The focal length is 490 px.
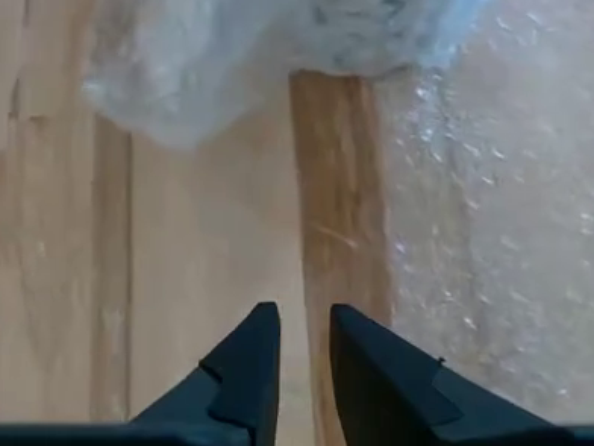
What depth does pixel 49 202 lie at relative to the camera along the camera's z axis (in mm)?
206

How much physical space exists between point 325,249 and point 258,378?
12.0 centimetres

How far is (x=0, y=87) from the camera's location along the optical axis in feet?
0.734

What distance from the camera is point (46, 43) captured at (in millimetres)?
226

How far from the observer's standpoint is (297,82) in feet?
0.675

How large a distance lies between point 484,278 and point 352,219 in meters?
0.051

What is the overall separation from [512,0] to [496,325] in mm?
127

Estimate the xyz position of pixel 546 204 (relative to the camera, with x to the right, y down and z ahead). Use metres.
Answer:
(0.089, -0.007, 0.182)

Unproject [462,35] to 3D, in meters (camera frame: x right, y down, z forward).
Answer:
(0.065, -0.074, 0.201)

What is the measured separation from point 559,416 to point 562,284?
0.144 ft

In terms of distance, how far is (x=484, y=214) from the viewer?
183mm

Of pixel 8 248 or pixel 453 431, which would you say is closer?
pixel 453 431

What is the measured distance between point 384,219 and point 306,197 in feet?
0.100

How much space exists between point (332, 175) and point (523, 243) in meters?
0.073

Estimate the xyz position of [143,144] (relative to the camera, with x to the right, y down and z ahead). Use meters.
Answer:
(-0.066, -0.033, 0.207)

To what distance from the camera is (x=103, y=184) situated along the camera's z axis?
0.205m

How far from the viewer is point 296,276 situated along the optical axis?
18.6 centimetres

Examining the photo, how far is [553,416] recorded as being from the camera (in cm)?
16.4

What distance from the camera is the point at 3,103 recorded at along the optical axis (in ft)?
0.726

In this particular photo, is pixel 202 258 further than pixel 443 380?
Yes

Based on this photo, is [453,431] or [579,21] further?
[579,21]
